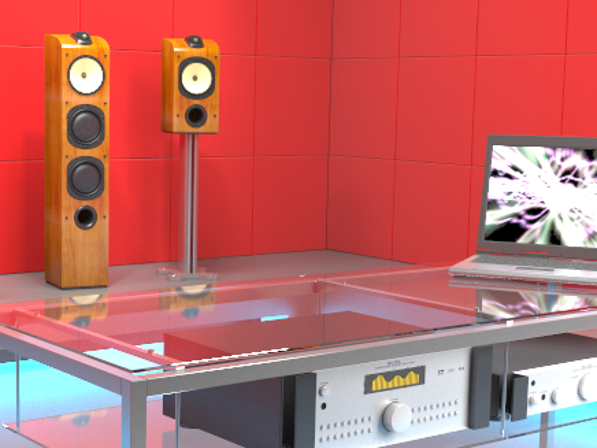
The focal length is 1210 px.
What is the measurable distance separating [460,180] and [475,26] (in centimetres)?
70

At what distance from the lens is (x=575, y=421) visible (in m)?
2.22

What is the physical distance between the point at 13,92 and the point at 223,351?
3.77m

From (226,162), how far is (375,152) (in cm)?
76

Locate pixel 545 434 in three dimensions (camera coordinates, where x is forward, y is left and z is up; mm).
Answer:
(3010, -603, -517)

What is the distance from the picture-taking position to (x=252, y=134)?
610 cm

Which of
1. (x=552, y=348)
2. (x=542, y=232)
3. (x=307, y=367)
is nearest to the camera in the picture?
(x=307, y=367)

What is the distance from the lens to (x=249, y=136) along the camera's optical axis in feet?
20.0

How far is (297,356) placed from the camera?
1.77 m

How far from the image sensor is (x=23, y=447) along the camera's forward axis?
357cm

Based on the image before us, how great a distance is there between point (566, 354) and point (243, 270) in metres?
3.35

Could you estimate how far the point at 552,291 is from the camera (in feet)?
7.77

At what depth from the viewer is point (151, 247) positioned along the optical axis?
5.77 meters

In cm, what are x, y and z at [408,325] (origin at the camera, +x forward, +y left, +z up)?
(197, -18, -16)

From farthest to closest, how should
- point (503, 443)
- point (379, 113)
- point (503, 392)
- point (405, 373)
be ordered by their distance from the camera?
point (379, 113) → point (503, 443) → point (503, 392) → point (405, 373)

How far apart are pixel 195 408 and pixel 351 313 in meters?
0.31

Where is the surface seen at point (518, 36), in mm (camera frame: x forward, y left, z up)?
(5428, -961, 823)

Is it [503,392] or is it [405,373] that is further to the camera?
[503,392]

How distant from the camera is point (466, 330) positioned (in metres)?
2.01

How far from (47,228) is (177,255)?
960 mm

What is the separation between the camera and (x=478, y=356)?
207 cm

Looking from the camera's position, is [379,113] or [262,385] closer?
[262,385]

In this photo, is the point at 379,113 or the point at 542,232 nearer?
the point at 542,232
